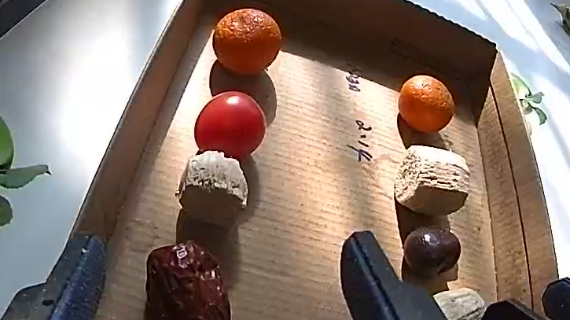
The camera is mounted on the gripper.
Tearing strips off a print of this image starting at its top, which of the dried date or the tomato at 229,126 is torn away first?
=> the tomato
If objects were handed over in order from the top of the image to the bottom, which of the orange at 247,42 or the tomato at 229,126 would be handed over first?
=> the orange
